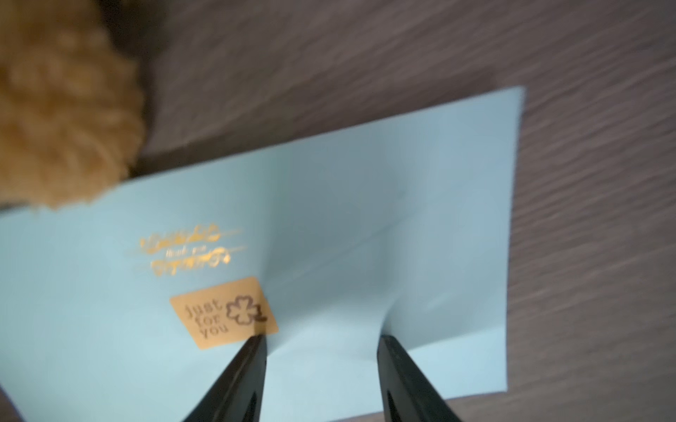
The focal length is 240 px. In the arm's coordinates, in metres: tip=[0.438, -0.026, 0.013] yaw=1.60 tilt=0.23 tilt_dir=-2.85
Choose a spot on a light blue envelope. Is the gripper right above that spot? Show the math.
Light blue envelope: at (328, 237)
Spot straight below the gripper: (330, 343)
Gap right in the image ≈ -0.001 m
Gap up in the image ≈ 0.044 m
Image right, in the arm's axes = (cos(yaw), sin(yaw)) = (cos(1.60), sin(1.60)) = (-0.029, 1.000)
Image up, in the arm's axes = (-sin(yaw), cos(yaw)) = (-1.000, -0.029)
Move = gap right × image right + gap up × image up = -0.001 × (-0.029, 1.000) + 0.044 × (-1.000, -0.029) = (-0.044, -0.002) m
New position = tip + move = (0.438, -0.026) + (-0.044, -0.002) = (0.394, -0.028) m
Distance to move = √((-0.044)² + (-0.002)²) = 0.044 m
Lined up (within 0.02 m)? 0.044 ≥ 0.02, so no
